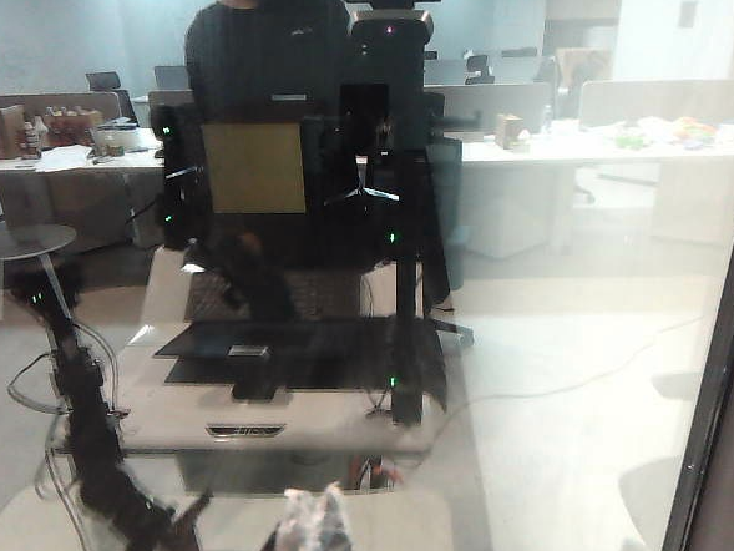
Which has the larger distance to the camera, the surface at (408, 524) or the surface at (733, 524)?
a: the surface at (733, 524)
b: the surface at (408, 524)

b

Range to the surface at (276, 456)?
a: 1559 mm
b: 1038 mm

b

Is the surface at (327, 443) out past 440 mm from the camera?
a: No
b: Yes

b

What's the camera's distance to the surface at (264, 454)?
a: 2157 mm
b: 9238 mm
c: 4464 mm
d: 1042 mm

d

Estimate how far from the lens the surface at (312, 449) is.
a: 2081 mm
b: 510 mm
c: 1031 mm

c

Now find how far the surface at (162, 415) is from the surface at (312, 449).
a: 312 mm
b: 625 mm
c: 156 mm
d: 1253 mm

a

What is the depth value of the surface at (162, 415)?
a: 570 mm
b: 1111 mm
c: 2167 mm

b

